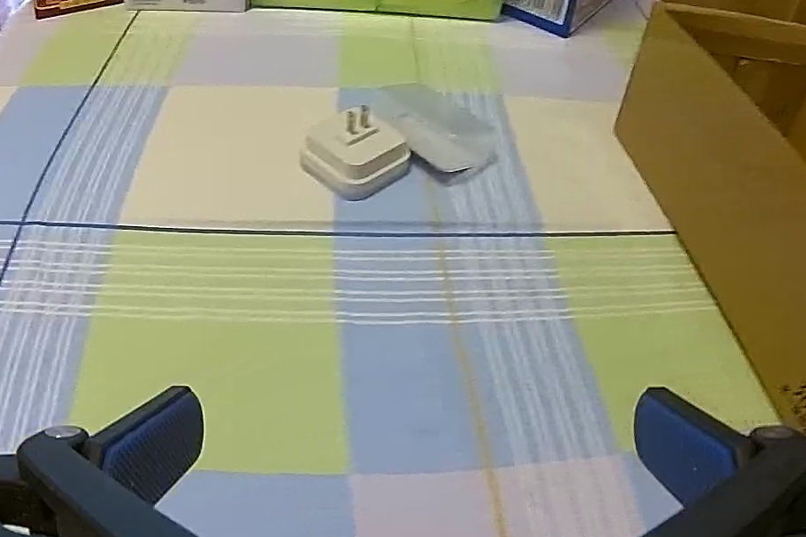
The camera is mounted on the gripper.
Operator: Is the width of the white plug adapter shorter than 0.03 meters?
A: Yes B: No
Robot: B
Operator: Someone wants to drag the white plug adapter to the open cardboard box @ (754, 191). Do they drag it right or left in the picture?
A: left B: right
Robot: B
